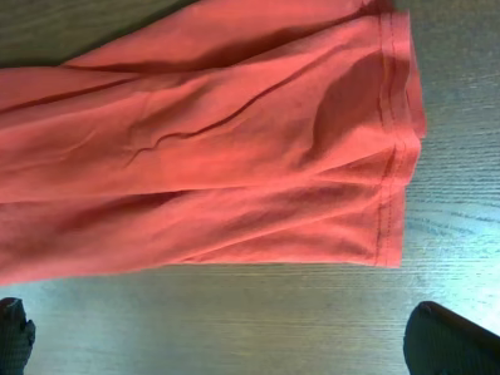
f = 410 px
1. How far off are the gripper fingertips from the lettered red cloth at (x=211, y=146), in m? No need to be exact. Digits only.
0.16
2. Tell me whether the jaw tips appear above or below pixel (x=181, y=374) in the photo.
above
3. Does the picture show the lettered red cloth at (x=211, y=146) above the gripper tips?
yes
